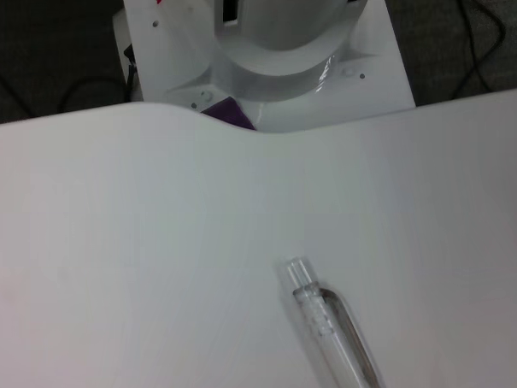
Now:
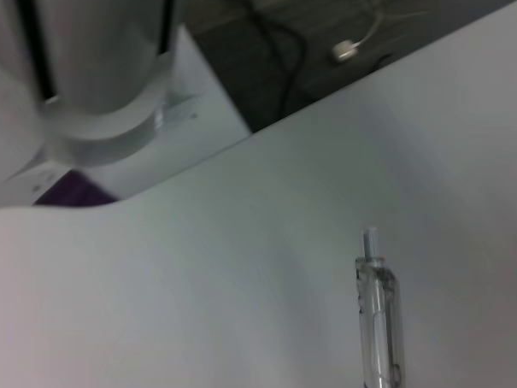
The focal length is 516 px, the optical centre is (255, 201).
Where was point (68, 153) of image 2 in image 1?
[231, 81]
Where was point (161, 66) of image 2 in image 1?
[348, 14]
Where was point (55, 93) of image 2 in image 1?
[235, 17]
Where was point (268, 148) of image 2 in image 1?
[461, 119]
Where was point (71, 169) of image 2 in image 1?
[229, 97]
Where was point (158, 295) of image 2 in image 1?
[290, 241]
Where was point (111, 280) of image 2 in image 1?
[247, 210]
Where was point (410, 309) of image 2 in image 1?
out of view
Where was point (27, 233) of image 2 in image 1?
[182, 136]
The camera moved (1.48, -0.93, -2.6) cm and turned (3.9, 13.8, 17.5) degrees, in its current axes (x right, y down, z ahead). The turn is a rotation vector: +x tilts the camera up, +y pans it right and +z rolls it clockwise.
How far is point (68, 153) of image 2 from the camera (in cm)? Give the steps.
Match in image 1: (231, 81)
Lens distortion: small
Without the rotation = (231, 81) rotated by (-3.9, -13.8, -17.5) degrees = (74, 145)
Shift in y = 145 - 153 = -8 px, too small to triangulate
Estimated depth ~ 73.2 cm
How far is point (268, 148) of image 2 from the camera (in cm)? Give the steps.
Match in image 1: (461, 119)
Lens distortion: small
Without the rotation = (461, 119) rotated by (-3.9, -13.8, -17.5) degrees = (301, 122)
Shift in x = 301 - 268 = 33 px
Pixels from centre = 301 - 255 = 46 px
Depth = (focal length * move right - pixels from centre * move ahead) / shift = (516 * 1.48 - 46 * (-2.6)) / 33 = (763.68 - (-119.6)) / 33 = 883.28 / 33 = 26.8 cm
